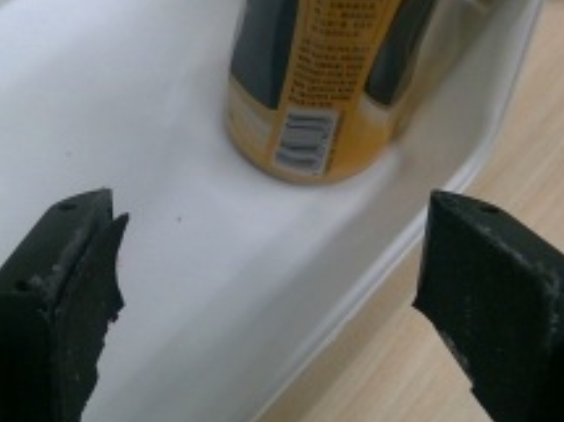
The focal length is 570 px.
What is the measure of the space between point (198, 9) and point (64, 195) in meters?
0.095

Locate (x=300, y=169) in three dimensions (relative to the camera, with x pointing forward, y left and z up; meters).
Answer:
(0.189, -0.005, 0.014)

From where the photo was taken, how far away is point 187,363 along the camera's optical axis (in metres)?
0.173

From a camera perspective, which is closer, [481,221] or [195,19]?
[481,221]

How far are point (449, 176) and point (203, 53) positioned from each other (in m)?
0.104

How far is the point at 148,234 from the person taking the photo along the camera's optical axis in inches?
7.39

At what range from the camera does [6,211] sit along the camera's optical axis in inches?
7.28

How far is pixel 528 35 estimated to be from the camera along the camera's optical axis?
0.496 feet

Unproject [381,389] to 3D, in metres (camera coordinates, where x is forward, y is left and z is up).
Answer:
(0.177, -0.029, -0.054)

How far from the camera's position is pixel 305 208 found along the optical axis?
197 millimetres

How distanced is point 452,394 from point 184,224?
9.9 cm

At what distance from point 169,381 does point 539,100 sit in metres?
0.171

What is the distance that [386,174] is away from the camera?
0.205 metres

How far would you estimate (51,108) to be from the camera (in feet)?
0.665

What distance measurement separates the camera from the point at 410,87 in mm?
190

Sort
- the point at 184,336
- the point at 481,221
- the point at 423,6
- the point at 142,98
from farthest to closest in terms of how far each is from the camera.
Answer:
the point at 142,98 → the point at 184,336 → the point at 423,6 → the point at 481,221

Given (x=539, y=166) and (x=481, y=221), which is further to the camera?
(x=539, y=166)

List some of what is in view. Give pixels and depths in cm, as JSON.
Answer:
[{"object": "bottle", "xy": [334, 40], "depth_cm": 14.0}]
